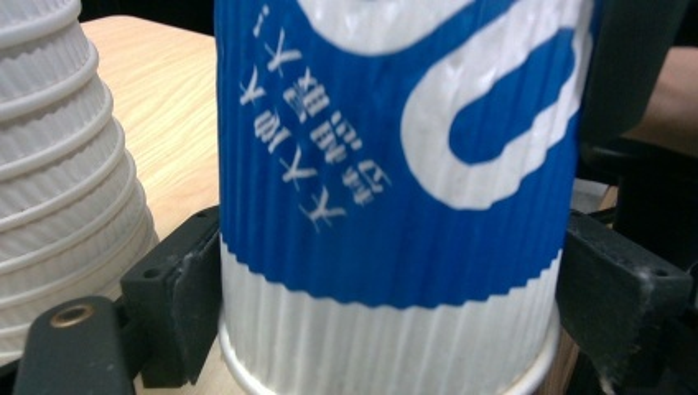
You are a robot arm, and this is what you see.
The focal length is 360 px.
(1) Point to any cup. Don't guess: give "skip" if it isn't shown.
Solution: (395, 165)
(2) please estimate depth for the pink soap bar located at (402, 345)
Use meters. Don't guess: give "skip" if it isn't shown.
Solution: skip
